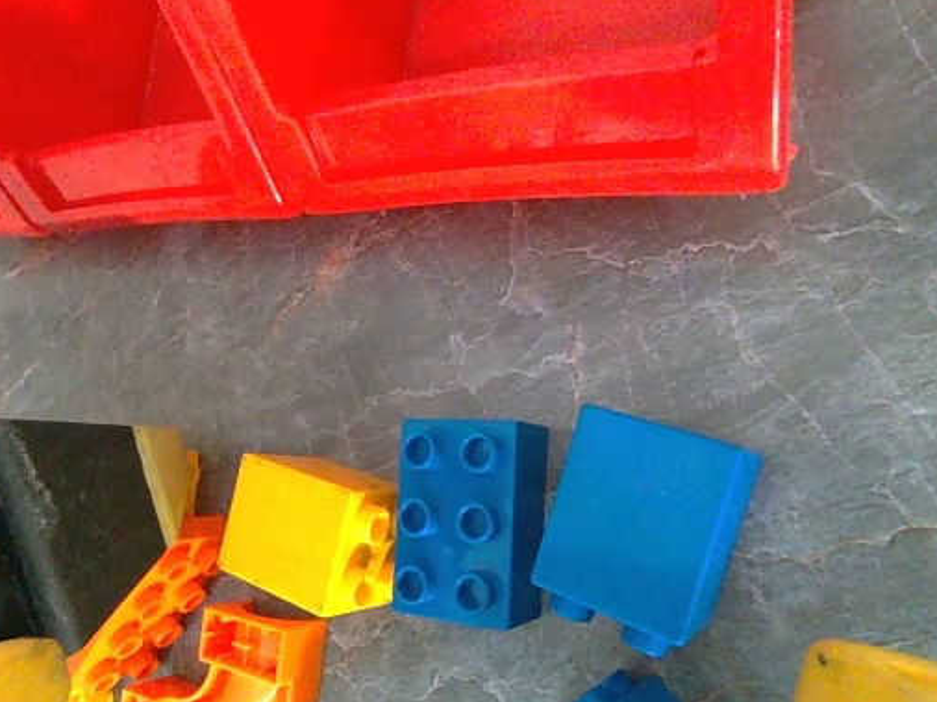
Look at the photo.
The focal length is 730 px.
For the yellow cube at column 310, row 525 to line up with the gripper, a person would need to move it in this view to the right.
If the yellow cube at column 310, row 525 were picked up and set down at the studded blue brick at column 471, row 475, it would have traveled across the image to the right.
